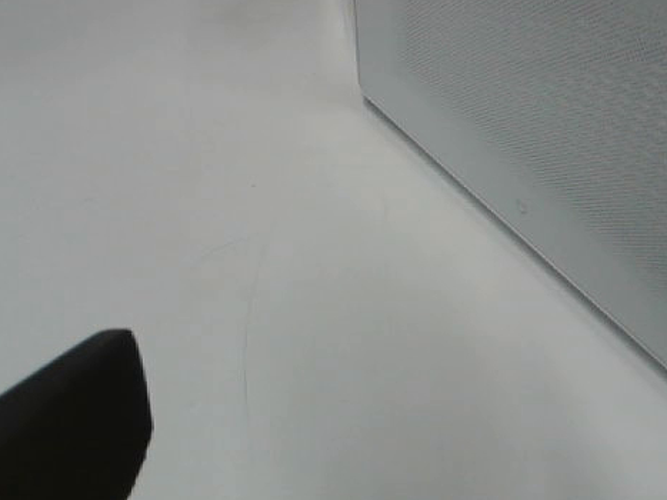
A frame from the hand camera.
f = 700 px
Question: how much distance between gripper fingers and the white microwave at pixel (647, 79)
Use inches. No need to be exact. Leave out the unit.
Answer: 8

